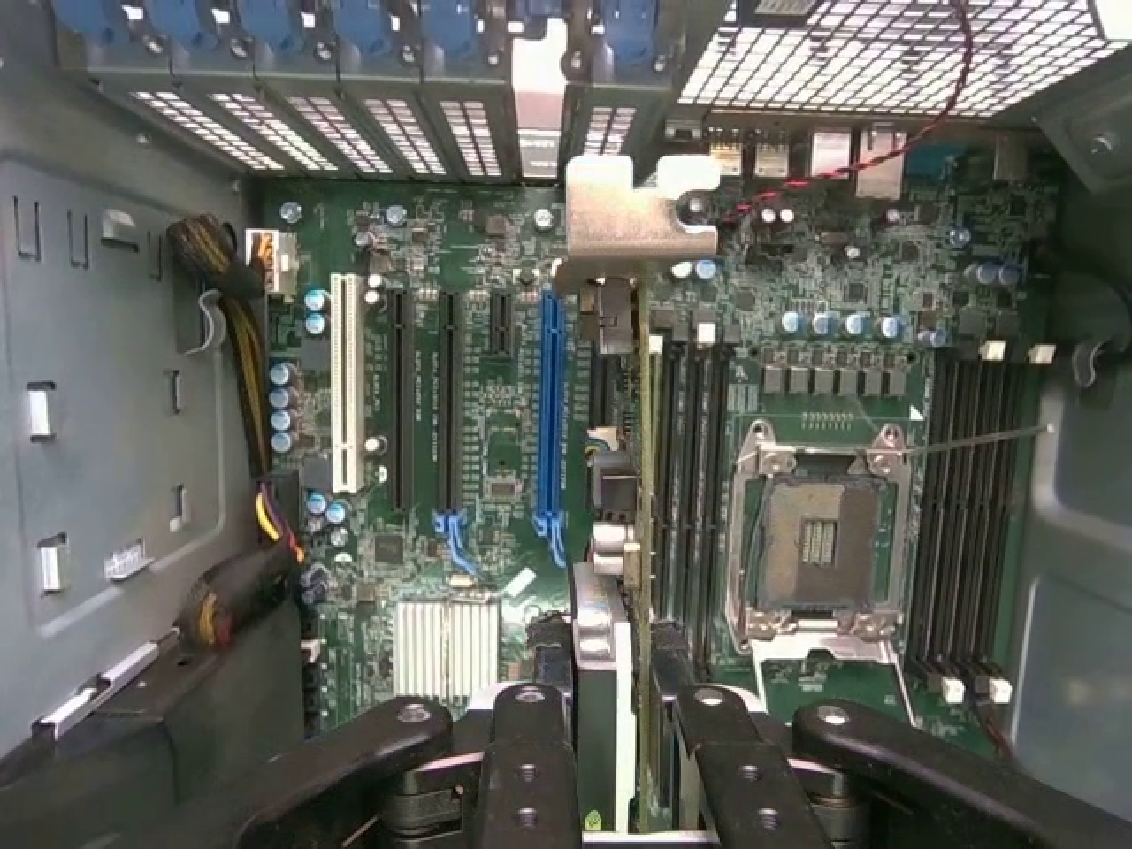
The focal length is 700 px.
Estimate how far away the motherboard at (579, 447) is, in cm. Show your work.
Actual size ~ 27.4 cm
Opposite edges: (273, 440), (934, 456)
Size in the image = sqrt((934 - 273)**2 + (456 - 440)**2) = 661 px
Distance from the camera = focal length * actual size / size in the image = 700 * 27.4 / 661 = 29.0 cm
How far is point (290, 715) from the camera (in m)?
0.265
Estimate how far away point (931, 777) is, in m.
0.085
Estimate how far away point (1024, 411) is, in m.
0.293
